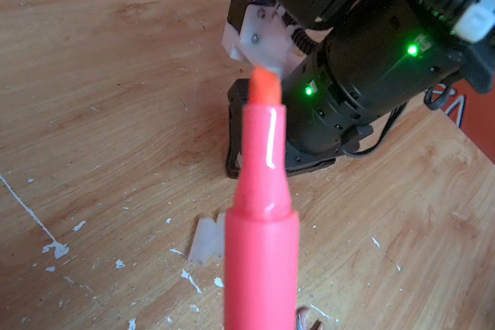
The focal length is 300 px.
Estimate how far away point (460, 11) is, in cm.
10.7
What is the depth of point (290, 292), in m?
0.060
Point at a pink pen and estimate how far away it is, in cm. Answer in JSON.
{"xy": [261, 223], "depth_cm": 5.6}
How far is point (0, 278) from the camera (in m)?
0.209
